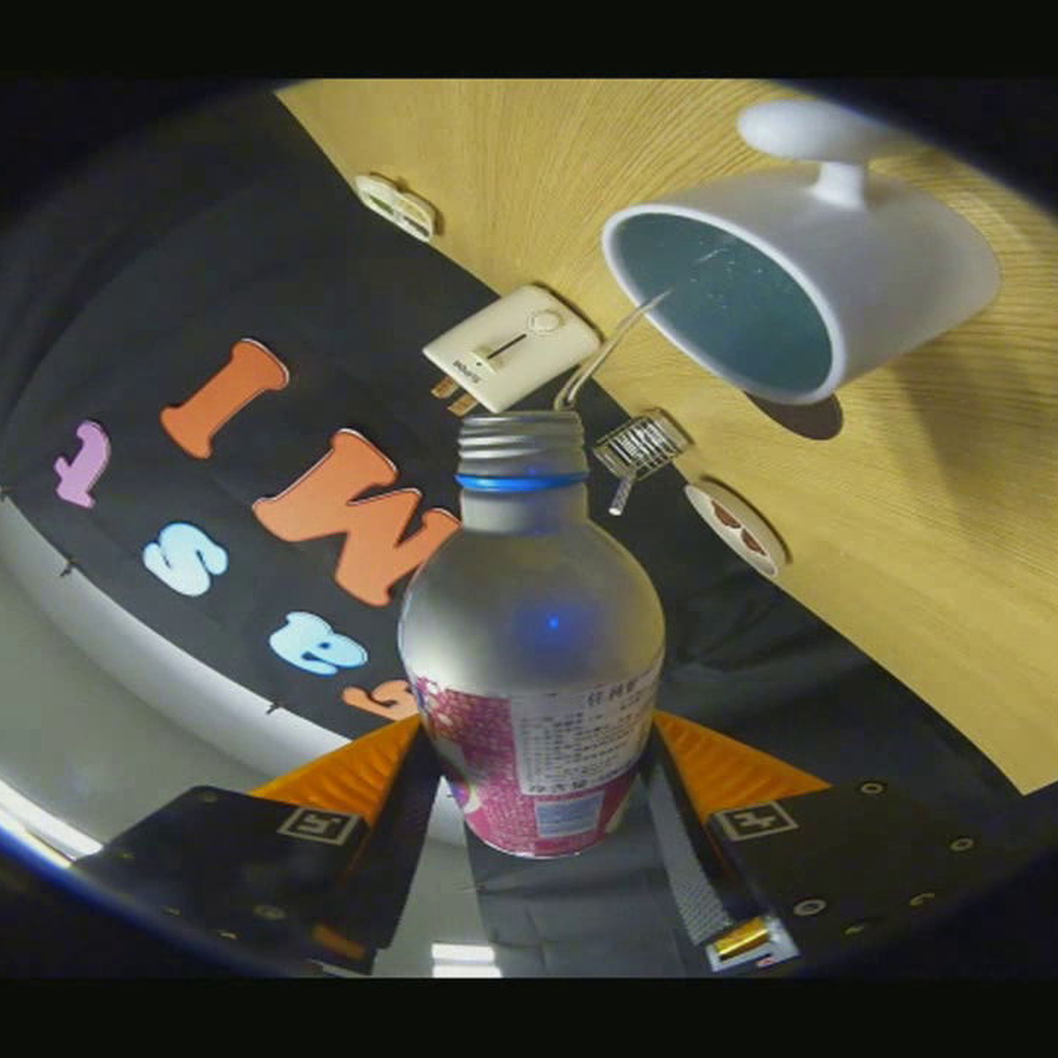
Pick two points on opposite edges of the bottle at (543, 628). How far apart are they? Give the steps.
Physical size ≈ 6.0 cm
Endpoints: (409, 672), (653, 593)
Size in the image = √((653 - 409)² + (672 - 593)²) = 256 px
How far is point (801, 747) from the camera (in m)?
0.940
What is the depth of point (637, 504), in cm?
99.8
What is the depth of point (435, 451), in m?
0.893
